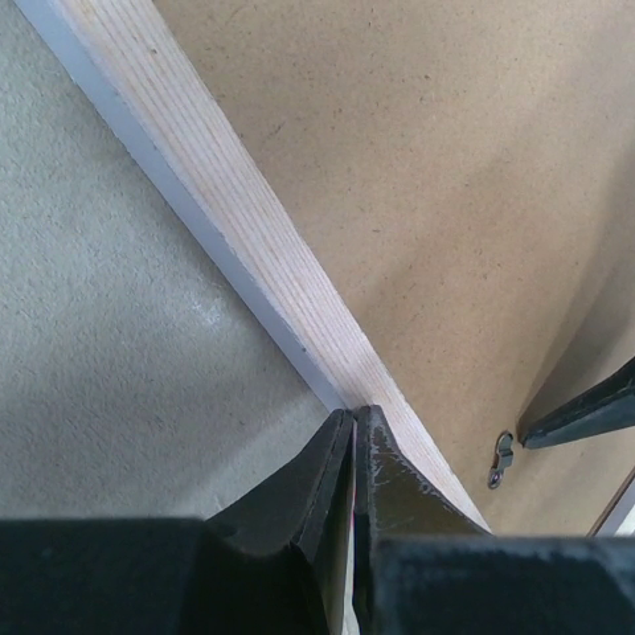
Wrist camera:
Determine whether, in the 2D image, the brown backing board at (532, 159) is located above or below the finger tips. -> Above
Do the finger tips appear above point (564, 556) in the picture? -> Yep
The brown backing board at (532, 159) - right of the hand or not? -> Yep
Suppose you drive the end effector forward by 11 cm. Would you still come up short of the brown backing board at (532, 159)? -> Nope
